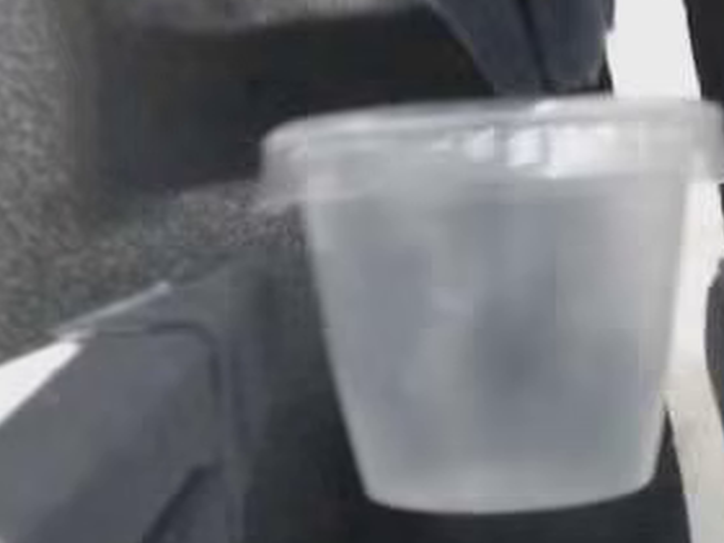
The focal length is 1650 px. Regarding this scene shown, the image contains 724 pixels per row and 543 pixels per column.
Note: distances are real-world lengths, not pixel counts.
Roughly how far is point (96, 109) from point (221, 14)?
0.018 m

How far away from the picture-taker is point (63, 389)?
0.302 feet

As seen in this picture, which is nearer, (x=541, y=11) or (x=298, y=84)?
(x=541, y=11)

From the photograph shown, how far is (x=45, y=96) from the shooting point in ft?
0.647

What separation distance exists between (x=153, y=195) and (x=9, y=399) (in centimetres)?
9.9

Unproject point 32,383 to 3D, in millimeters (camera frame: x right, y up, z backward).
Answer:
(-18, -6, -93)

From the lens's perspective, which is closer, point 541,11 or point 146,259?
point 541,11

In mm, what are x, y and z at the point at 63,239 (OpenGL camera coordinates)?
(-34, 4, -190)

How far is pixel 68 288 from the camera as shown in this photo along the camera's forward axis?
0.188 meters

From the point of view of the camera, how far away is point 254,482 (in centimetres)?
17.4

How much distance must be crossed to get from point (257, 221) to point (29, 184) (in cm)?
2.9

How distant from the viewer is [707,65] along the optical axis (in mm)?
175

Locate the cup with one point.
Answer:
(487, 316)

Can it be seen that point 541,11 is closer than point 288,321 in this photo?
Yes

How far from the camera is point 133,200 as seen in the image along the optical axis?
0.189 m

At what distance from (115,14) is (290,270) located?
41 mm

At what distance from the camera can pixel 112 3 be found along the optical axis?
199mm

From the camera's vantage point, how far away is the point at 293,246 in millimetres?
182
